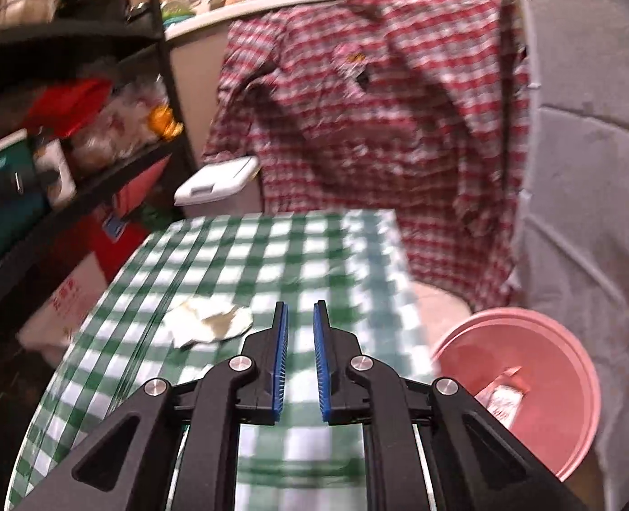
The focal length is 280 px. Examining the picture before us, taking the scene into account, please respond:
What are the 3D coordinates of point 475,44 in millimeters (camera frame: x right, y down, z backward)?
(288, -359, -315)

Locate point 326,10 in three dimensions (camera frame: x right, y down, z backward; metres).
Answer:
(0.040, -0.598, -0.480)

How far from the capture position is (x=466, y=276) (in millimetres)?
645

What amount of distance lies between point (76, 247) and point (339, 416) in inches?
24.52

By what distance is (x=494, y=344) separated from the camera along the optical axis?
319 millimetres

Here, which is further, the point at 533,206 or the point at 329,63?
the point at 329,63

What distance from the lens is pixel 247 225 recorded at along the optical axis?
0.49 meters

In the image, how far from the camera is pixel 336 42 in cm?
52.5

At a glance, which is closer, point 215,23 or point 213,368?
point 213,368

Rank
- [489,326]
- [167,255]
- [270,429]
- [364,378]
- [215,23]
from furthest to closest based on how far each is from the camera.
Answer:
[215,23]
[167,255]
[489,326]
[270,429]
[364,378]

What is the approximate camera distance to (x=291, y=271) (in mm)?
378

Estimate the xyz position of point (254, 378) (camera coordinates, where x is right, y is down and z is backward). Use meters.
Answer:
(-0.017, 0.036, -0.074)

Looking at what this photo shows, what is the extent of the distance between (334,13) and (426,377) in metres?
0.74

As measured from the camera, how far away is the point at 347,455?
17.7 cm

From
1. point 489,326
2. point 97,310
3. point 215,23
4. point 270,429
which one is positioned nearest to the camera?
point 270,429

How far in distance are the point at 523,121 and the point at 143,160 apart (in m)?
0.82

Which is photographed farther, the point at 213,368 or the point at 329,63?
the point at 329,63

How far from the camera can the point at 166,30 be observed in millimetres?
546

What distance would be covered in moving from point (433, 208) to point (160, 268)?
615 mm

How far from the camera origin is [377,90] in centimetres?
54.6

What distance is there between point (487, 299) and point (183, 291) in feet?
2.02

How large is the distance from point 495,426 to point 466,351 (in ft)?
1.08

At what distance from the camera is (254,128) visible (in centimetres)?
72.3
